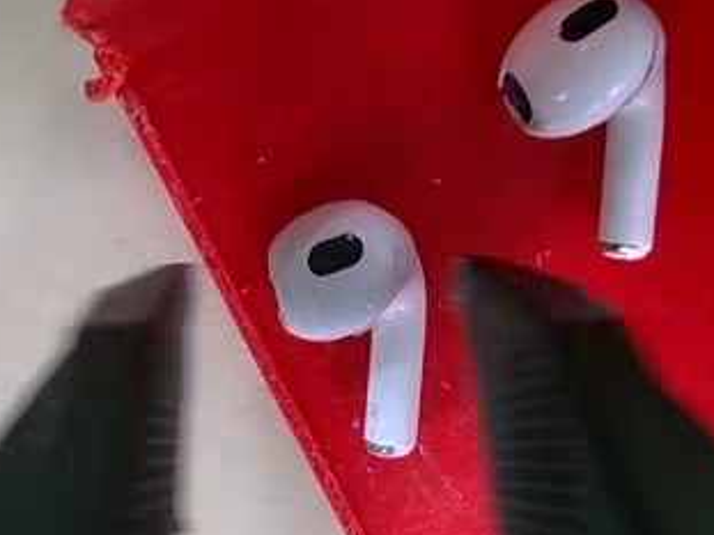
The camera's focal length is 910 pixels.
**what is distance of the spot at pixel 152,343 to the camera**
Roughly 3.1 inches

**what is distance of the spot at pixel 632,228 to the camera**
Roughly 4.7 inches

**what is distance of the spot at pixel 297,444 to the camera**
Roughly 5.2 inches

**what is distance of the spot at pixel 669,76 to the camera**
Roughly 4.9 inches

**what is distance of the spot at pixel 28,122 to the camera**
Roughly 4.8 inches

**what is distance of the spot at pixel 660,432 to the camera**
Roughly 2.8 inches

